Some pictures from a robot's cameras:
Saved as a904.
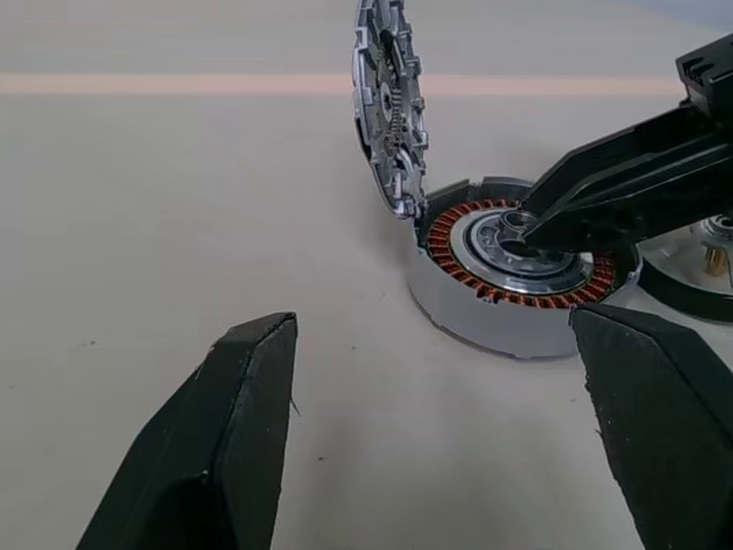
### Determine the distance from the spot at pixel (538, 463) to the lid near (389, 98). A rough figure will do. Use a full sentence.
In the real scene, the spot at pixel (538, 463) and the lid near (389, 98) are separated by 11 centimetres, point to point.

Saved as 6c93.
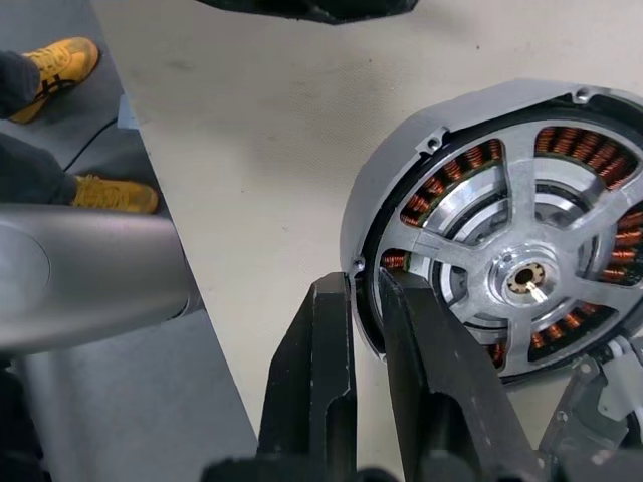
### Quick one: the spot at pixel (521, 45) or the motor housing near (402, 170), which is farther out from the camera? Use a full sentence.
For the motor housing near (402, 170) versus the spot at pixel (521, 45), the deeper object is the spot at pixel (521, 45).

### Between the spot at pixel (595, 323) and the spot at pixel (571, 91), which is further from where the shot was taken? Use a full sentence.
In terms of distance to the camera, between the spot at pixel (571, 91) and the spot at pixel (595, 323) the larger belongs to the spot at pixel (595, 323).

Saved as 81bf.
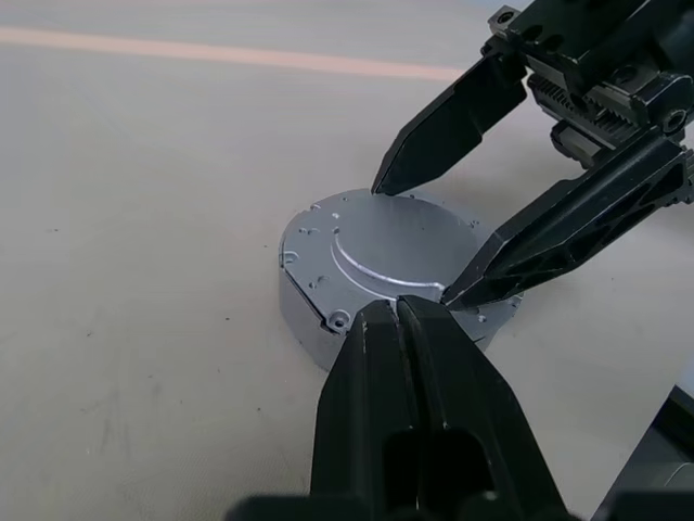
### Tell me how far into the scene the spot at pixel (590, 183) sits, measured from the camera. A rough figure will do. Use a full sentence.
The camera depth at the spot at pixel (590, 183) is 12 centimetres.

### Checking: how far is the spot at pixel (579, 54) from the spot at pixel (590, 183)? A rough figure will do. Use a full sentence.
A straight line from the spot at pixel (579, 54) to the spot at pixel (590, 183) would be 4 centimetres long.

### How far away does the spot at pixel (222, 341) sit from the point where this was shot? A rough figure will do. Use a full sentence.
The camera is separated from the spot at pixel (222, 341) by 16 centimetres.

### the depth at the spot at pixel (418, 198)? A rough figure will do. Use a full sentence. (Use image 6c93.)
Measured from the camera, the spot at pixel (418, 198) is 10 centimetres away.

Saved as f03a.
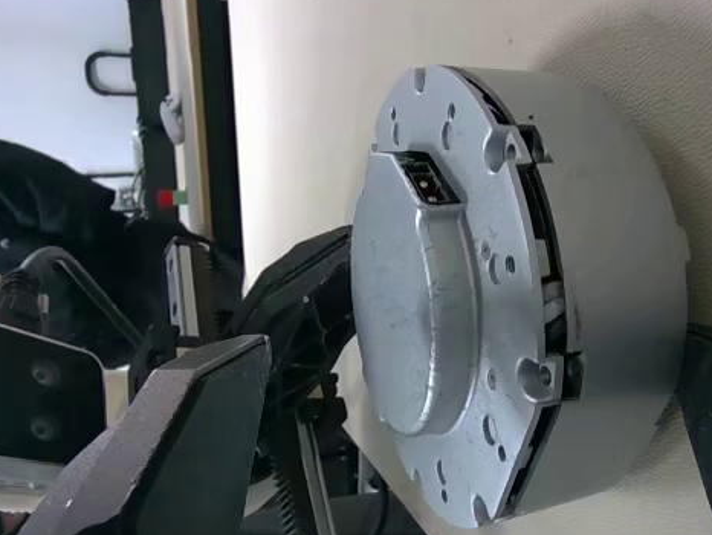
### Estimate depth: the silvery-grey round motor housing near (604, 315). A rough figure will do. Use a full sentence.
From where the picture was taken, the silvery-grey round motor housing near (604, 315) is about 8 centimetres away.

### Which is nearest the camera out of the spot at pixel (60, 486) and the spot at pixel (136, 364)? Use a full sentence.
Between the spot at pixel (60, 486) and the spot at pixel (136, 364), the one more in the foreground is the spot at pixel (60, 486).

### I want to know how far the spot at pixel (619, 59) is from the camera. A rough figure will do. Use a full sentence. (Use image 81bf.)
Along the camera's viewing axis, the spot at pixel (619, 59) is 12 centimetres out.

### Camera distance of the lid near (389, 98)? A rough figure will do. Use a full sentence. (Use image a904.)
The lid near (389, 98) lies at roughly 16 centimetres from the camera.

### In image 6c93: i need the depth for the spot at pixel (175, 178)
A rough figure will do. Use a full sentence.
The z-distance from the camera to the spot at pixel (175, 178) is 17 centimetres.

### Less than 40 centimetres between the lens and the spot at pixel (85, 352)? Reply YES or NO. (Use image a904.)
YES

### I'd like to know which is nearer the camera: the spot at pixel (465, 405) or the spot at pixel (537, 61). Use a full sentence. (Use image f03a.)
Depth-wise, of the spot at pixel (465, 405) and the spot at pixel (537, 61), the nearer is the spot at pixel (465, 405).

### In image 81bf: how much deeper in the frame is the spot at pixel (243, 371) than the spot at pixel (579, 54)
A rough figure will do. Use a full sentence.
Relative to the camera, the spot at pixel (243, 371) is deeper than the spot at pixel (579, 54) by 3 centimetres.

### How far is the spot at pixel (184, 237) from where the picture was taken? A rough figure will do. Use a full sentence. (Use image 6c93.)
The image puts the spot at pixel (184, 237) at a depth of 17 centimetres.

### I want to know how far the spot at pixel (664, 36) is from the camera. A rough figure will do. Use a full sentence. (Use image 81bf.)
Relative to the camera, the spot at pixel (664, 36) sits at a depth of 12 centimetres.

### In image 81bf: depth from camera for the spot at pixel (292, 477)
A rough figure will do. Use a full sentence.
The range from the camera to the spot at pixel (292, 477) is 13 centimetres.

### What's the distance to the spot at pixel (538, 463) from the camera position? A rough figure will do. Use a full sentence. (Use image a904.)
As far as I can tell, the spot at pixel (538, 463) is 14 centimetres from the camera.

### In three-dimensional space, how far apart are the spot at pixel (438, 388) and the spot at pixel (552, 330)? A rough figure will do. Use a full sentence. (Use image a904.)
Taking depth into account, the spot at pixel (438, 388) and the spot at pixel (552, 330) are 4 centimetres apart.

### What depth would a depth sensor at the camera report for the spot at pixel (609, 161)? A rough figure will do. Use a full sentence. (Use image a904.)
The spot at pixel (609, 161) lies at roughly 18 centimetres from the camera.

